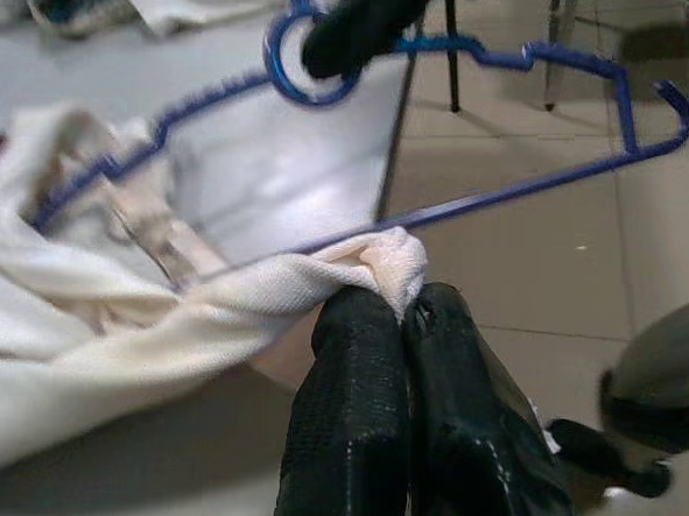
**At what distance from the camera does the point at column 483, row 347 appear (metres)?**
about 0.071 m

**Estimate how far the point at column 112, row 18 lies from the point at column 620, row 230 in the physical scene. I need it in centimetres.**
about 92.6 cm

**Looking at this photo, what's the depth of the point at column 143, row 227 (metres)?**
about 0.221 m

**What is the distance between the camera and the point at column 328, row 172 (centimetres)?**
about 24.4 cm

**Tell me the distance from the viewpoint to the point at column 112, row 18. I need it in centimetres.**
about 40.7 cm

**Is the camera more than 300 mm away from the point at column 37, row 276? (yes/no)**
no

